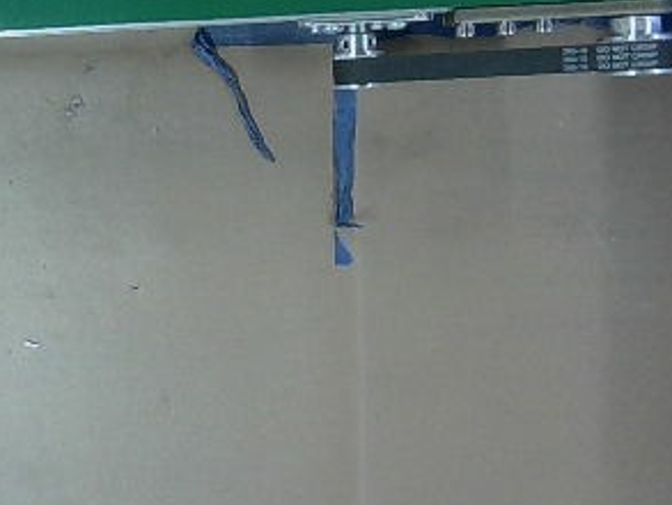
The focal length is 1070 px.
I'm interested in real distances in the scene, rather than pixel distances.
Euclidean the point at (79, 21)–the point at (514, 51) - 16 centimeters
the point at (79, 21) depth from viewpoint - 37 centimeters
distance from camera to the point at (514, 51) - 40 centimeters
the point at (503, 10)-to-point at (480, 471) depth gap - 11 centimeters
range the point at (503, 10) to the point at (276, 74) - 11 centimeters
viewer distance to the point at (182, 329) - 47 centimeters
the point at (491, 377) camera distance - 48 centimeters
